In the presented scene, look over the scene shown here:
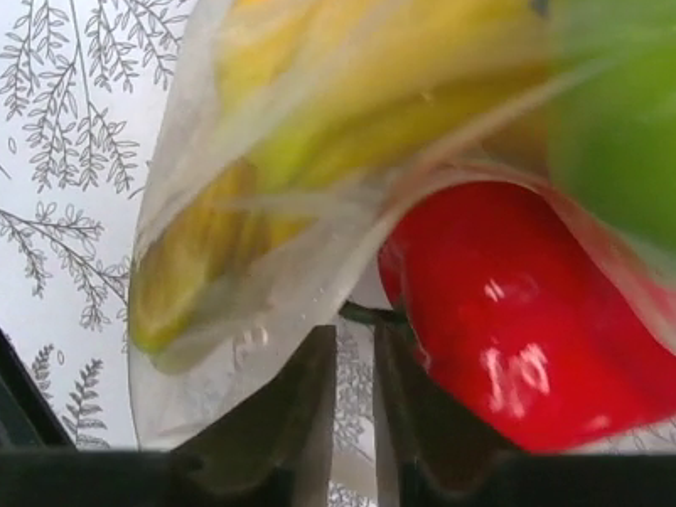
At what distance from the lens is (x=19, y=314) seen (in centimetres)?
25.0

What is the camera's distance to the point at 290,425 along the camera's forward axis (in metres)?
0.09

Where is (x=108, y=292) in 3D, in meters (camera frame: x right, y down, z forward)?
(-0.083, 0.014, 0.242)

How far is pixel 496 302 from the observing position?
0.494ft

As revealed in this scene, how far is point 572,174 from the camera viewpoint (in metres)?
0.10

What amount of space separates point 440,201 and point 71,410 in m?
0.17

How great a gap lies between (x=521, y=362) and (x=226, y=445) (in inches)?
3.47

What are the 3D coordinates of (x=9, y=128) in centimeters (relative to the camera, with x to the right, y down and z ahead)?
(-11.9, -4.5, 24.2)

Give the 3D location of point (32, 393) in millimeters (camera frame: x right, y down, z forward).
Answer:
(-117, 54, 256)

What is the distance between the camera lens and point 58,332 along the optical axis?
9.77 inches

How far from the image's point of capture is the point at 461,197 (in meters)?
0.16

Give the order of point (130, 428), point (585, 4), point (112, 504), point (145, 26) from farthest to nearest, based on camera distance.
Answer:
point (130, 428) > point (145, 26) > point (585, 4) > point (112, 504)

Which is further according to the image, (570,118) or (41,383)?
(41,383)

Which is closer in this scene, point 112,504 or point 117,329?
point 112,504

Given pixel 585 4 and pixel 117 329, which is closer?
pixel 585 4

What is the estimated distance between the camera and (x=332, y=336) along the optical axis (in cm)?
13.7

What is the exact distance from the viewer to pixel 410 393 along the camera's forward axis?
10.1cm

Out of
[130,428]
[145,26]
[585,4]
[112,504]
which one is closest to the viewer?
[112,504]

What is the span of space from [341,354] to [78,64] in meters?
0.14

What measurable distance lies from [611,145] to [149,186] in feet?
0.56

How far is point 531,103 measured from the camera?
0.335 feet

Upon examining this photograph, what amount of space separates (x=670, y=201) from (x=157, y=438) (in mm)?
206

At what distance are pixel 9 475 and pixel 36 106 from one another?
23.2 cm
